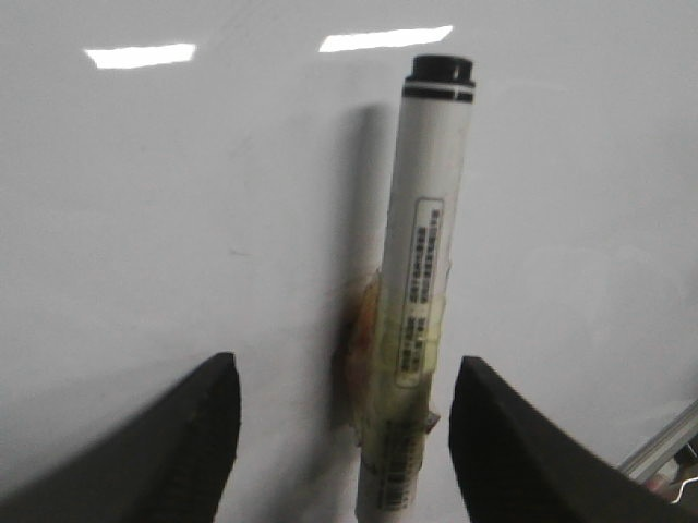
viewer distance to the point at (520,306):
172 millimetres
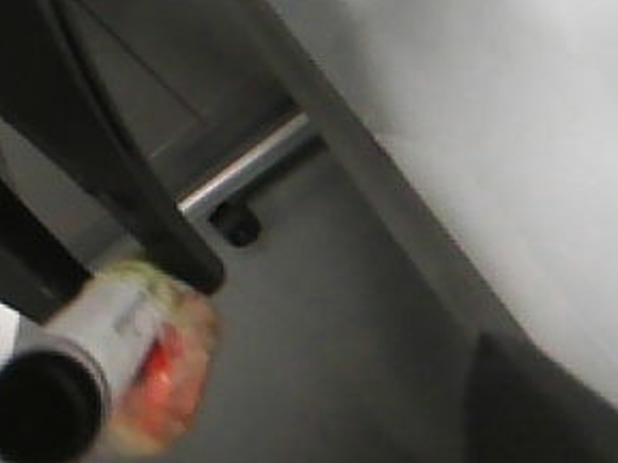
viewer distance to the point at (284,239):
1362 millimetres
